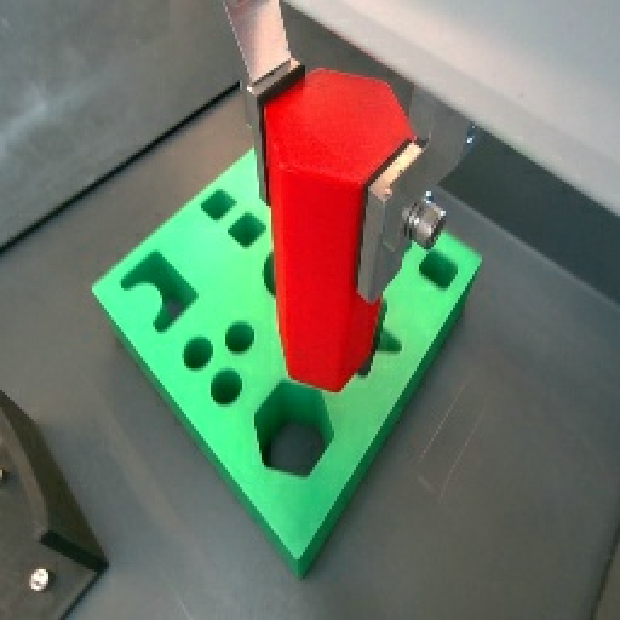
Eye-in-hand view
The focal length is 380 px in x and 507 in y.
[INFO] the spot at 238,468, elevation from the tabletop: 4.9 centimetres
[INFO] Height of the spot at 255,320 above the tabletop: 4.9 centimetres
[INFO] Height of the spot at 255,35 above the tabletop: 22.9 centimetres
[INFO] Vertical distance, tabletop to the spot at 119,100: 4.0 centimetres
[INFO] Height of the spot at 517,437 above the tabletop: 0.0 centimetres
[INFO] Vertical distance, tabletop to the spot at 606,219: 5.5 centimetres
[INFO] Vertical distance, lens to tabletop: 28.4 centimetres
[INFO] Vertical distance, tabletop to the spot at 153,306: 4.8 centimetres
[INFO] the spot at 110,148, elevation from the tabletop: 1.7 centimetres
